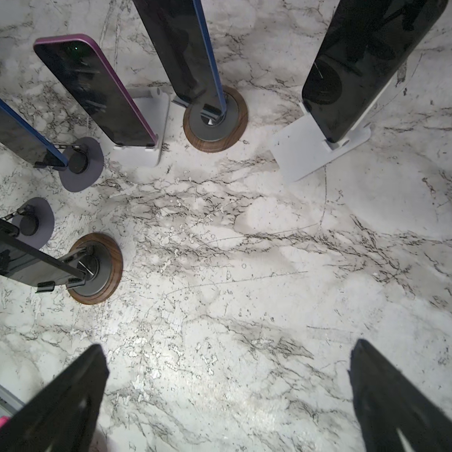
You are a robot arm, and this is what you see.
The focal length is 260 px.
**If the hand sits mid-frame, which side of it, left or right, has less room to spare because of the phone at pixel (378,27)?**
right

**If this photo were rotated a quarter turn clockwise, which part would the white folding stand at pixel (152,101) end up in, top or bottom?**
top

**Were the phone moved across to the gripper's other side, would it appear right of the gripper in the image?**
no

